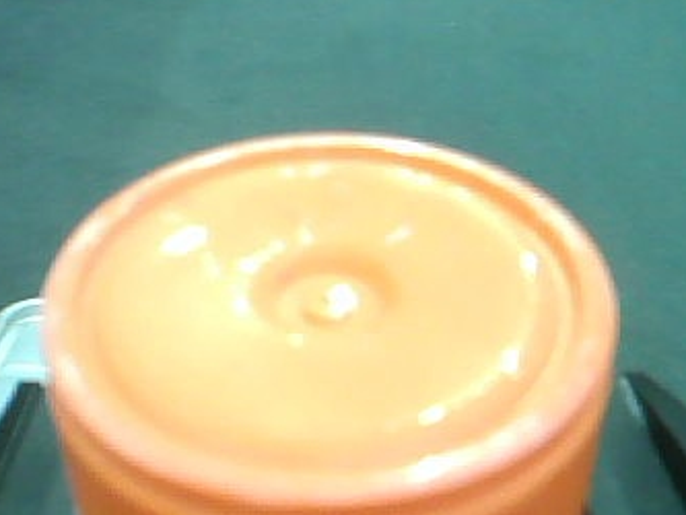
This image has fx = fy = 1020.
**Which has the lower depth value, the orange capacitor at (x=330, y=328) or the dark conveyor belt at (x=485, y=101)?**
the orange capacitor

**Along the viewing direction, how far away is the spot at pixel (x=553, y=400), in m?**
0.076 m

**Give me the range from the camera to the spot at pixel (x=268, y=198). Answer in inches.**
3.7 in

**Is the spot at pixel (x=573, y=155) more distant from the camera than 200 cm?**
no

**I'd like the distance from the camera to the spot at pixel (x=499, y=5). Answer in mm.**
973 mm

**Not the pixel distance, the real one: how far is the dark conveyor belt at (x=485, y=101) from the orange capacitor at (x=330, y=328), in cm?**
74.3 cm

